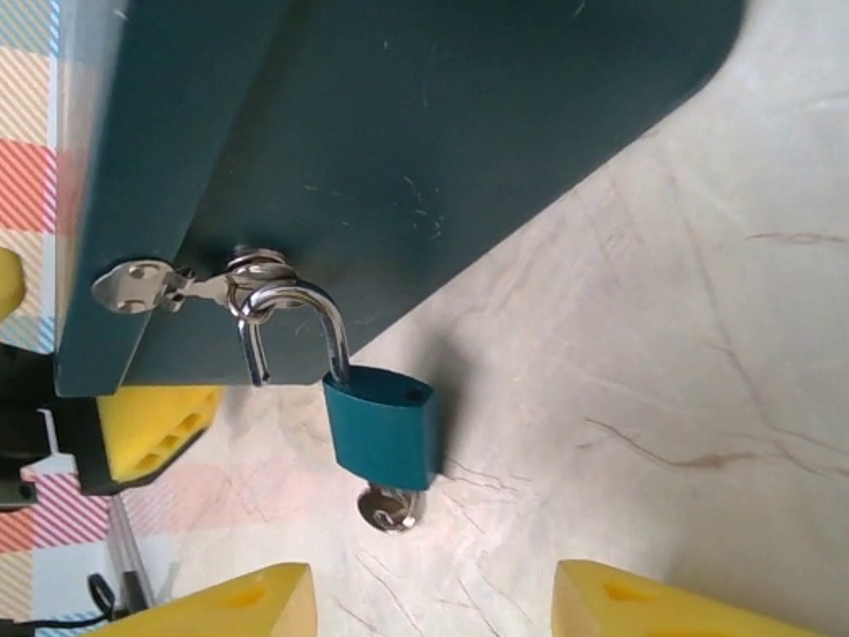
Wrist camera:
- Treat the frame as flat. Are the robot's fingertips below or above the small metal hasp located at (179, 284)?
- In the frame, the robot's fingertips are below the small metal hasp located at (179, 284).
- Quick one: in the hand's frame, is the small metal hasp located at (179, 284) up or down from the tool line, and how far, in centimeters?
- In gripper coordinates, the vertical correction needed to align with the small metal hasp located at (179, 284) is 3.3 cm up.
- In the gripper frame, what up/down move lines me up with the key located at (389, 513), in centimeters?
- For the arm to point straight at the key located at (389, 513), its up/down shift in the gripper frame is 2.9 cm down.
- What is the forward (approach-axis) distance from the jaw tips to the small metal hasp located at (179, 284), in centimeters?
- The small metal hasp located at (179, 284) is 4.1 cm ahead.
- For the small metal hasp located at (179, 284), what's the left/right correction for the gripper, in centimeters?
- 4.6 cm left, approximately.
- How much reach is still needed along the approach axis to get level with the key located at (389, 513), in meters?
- I'd say 0.053 m.
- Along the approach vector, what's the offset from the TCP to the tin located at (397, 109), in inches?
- 0.9 in ahead.
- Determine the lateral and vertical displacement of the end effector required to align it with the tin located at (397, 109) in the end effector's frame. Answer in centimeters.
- To line the gripper up with the tin located at (397, 109) in its own frame, it should move 0.5 cm left and 6.4 cm up.
